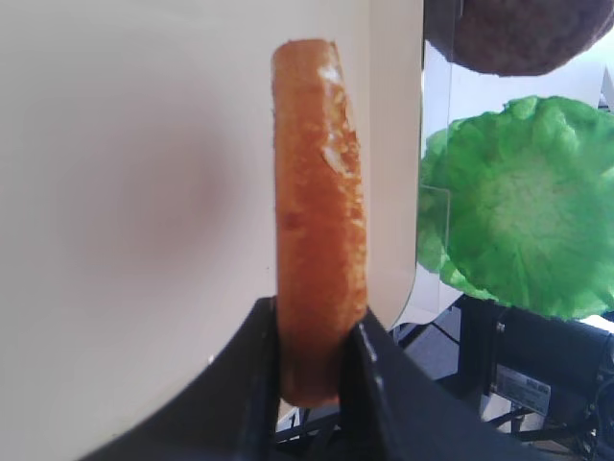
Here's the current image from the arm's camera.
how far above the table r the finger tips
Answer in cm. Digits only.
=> 7.0
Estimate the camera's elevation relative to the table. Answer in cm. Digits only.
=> 14.1
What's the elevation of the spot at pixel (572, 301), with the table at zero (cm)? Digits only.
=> 8.9
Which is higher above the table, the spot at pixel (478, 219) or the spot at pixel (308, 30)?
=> spot at pixel (478, 219)
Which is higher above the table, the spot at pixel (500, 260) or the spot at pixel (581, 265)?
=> spot at pixel (581, 265)
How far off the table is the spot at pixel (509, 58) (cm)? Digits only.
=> 5.1
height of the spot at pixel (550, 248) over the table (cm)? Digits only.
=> 7.3
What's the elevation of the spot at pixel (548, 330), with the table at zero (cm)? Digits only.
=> 4.3
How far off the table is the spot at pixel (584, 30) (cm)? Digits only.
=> 8.0
